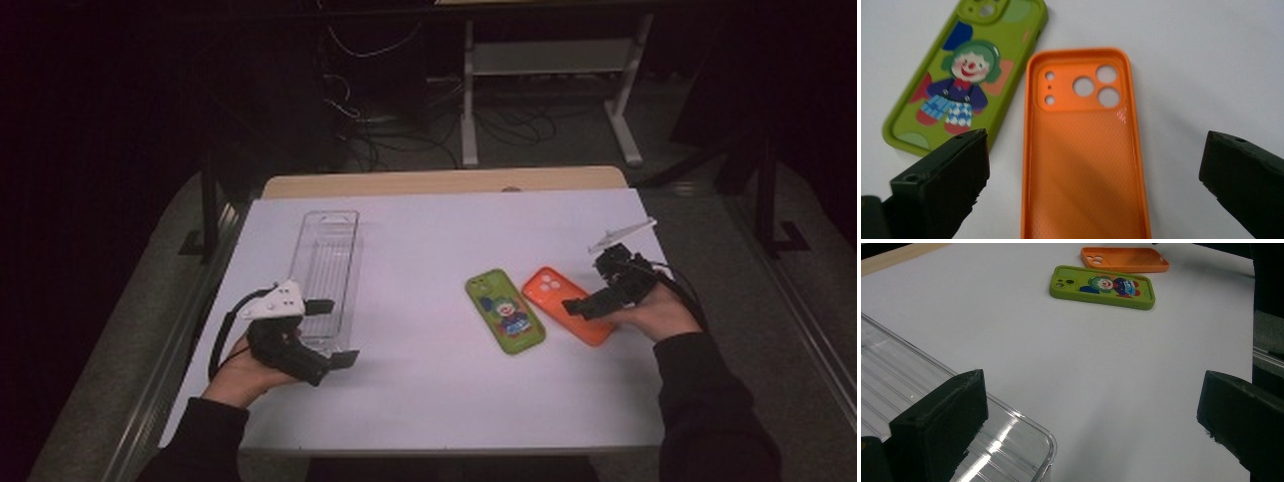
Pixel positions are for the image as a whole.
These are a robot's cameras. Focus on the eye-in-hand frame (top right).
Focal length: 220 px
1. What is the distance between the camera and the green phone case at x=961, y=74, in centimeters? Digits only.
16.1
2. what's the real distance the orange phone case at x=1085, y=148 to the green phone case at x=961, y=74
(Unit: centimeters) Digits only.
10.6
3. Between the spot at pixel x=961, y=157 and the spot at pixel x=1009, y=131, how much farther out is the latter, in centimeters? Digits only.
8.8
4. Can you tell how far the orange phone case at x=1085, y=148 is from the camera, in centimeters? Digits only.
14.6
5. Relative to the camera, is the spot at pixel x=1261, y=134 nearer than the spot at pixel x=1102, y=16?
Yes
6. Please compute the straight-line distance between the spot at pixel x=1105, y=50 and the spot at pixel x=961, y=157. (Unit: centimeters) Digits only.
13.0
